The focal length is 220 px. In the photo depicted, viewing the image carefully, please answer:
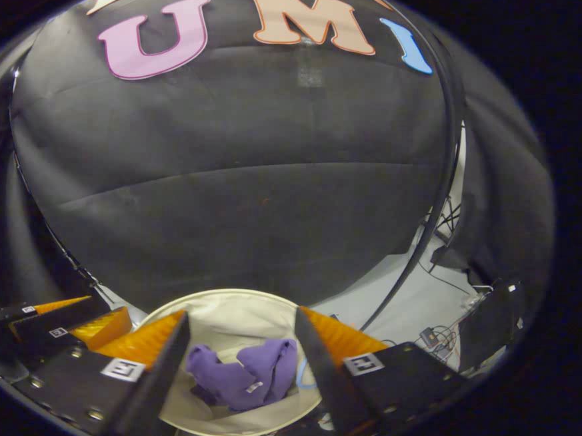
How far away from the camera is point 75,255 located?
0.36 meters

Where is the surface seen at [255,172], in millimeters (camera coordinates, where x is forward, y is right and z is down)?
(451, -74, -112)

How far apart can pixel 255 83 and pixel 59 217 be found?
60.5 centimetres

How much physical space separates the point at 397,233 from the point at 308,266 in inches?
13.18

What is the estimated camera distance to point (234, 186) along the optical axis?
1.471 feet

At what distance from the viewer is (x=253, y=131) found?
0.41m

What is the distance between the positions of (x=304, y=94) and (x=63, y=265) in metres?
0.83

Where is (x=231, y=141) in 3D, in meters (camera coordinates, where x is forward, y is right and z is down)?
(0.409, -0.116, -0.185)

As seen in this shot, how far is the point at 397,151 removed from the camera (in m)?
0.53

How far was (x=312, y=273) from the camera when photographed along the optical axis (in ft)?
2.07

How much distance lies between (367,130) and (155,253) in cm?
65.5

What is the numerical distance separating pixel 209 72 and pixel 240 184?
0.30 metres

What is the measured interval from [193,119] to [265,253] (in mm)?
409

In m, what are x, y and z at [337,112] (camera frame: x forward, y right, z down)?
(0.443, 0.126, -0.280)

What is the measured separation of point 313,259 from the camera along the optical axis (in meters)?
0.60

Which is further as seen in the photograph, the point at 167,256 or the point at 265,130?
the point at 167,256

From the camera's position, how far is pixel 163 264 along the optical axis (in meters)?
0.48

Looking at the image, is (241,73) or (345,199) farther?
(345,199)

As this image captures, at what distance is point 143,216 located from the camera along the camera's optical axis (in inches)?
16.11

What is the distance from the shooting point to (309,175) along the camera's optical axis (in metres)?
0.49
